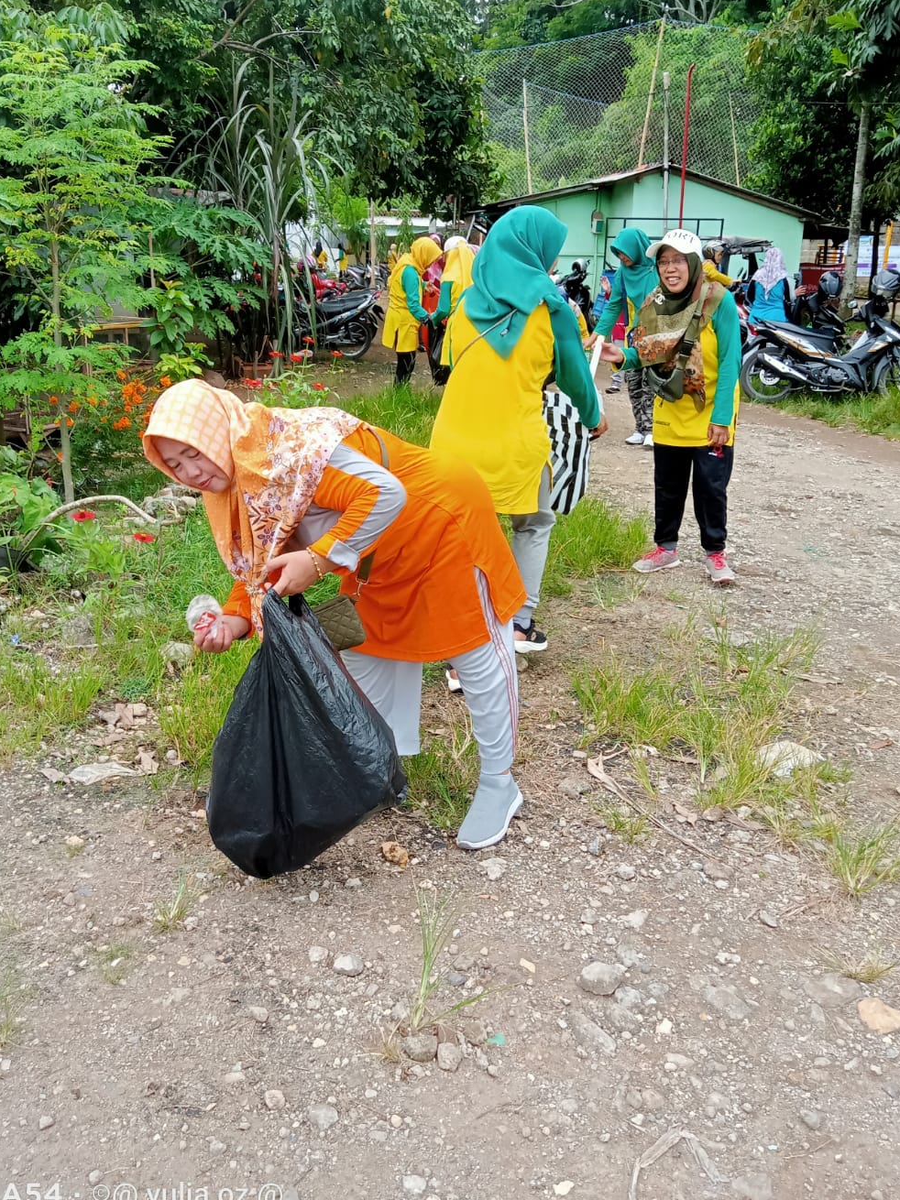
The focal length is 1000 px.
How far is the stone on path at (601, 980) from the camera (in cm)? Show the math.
Opposite edges: (578, 978), (624, 978)
Real span ≈ 9.9 cm
Span in pixels = 624 - 578 = 46 px
Depth = focal length · real span / span in pixels = 1000 · 9.9 / 46 = 215.2 cm
